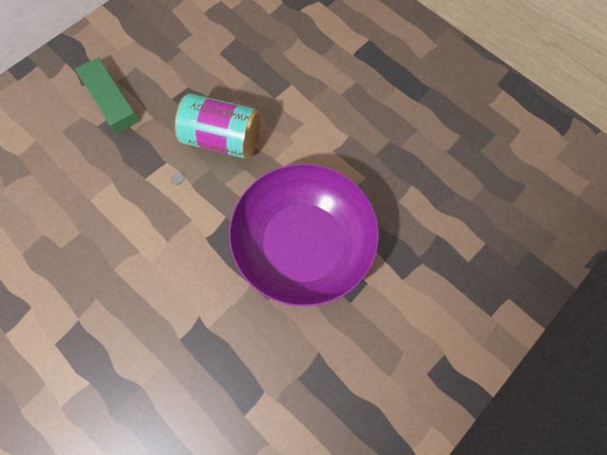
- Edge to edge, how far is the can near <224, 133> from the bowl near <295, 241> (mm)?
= 52
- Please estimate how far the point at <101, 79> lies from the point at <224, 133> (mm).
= 246
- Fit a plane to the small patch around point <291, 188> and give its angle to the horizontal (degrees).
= 41
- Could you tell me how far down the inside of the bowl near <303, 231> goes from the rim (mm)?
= 50
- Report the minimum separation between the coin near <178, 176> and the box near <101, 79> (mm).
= 112
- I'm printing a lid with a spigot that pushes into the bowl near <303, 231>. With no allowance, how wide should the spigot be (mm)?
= 194
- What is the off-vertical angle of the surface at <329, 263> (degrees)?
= 90
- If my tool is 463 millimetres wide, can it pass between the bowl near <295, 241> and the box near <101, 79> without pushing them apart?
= no
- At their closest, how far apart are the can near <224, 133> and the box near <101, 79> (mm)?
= 83
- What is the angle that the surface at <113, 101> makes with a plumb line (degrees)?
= 90
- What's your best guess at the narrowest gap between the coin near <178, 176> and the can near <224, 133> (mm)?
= 44
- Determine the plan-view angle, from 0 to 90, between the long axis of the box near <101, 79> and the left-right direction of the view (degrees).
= 56
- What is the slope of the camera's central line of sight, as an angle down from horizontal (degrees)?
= 71
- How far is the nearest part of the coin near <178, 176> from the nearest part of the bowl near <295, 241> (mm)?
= 118
